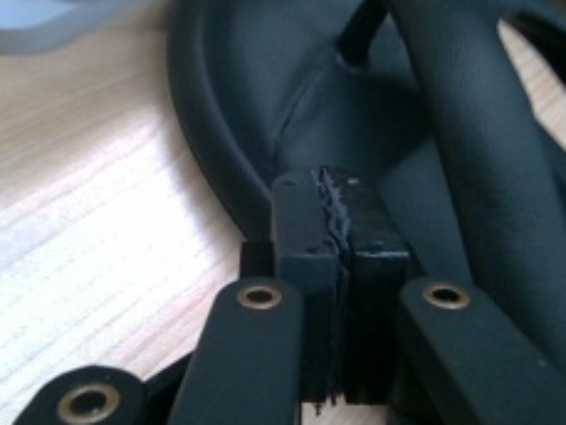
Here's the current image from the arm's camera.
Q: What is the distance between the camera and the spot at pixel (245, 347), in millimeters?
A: 66 mm.
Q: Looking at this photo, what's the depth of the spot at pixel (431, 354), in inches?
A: 2.6 in.
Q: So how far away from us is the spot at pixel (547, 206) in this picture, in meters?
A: 0.134 m.
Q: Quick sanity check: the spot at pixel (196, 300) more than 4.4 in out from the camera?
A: Yes.
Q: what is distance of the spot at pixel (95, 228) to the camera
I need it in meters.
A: 0.152 m.
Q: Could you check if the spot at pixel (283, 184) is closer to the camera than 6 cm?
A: No.
